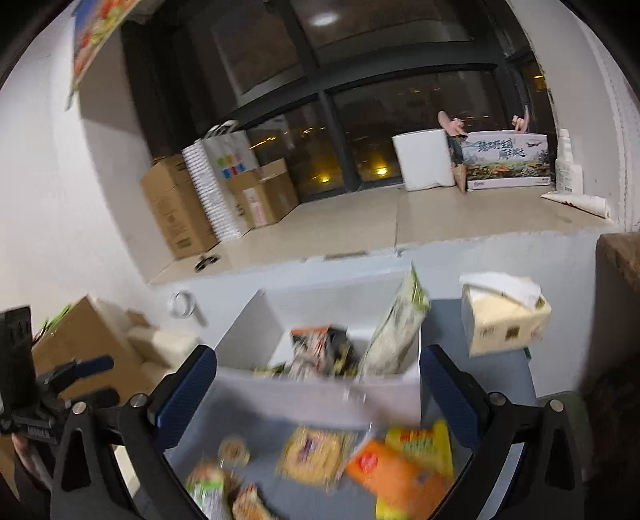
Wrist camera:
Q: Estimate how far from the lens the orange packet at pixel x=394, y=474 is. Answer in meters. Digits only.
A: 0.189
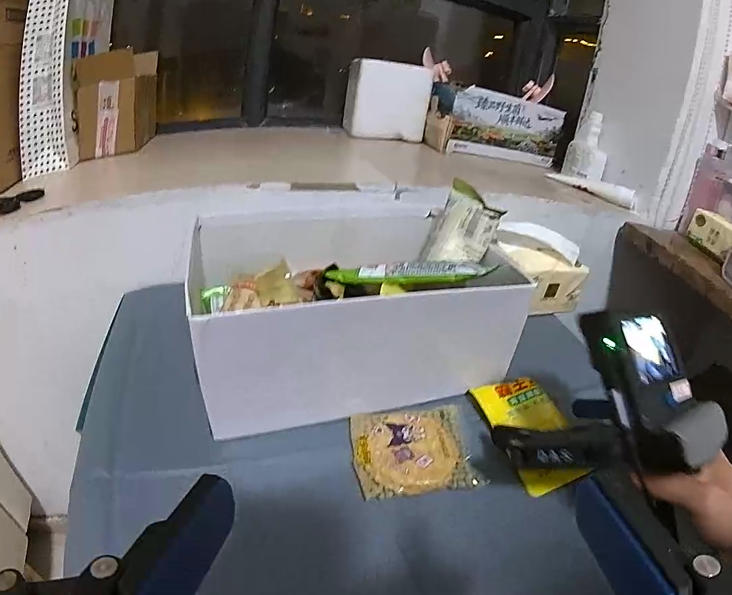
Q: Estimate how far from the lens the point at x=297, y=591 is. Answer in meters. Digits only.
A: 0.209
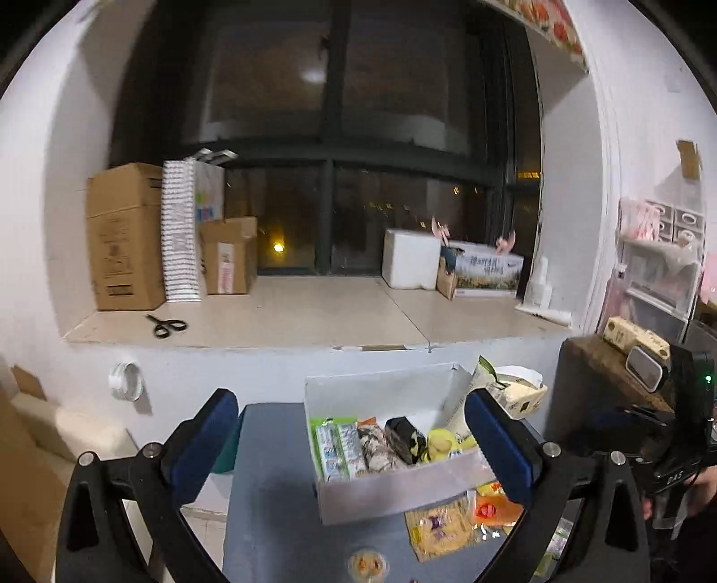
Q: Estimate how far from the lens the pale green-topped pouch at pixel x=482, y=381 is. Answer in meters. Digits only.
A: 0.381
